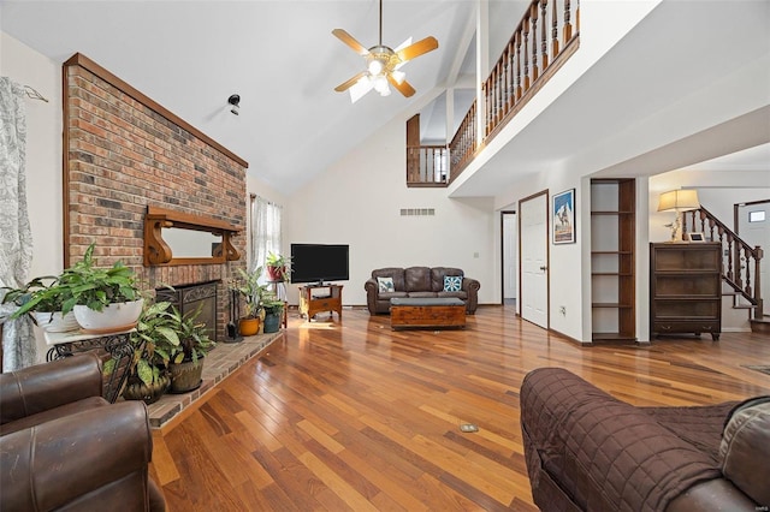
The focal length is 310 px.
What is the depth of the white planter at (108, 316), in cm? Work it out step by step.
Edge pixels: (73, 313), (143, 305)
Actual size ≈ 37.7 cm
Size in the image = √((143 − 73)² + (313 − 305)²) = 70 px
Depth = focal length × actual size / size in the image = 310 × 37.7 / 70 = 167.0 cm
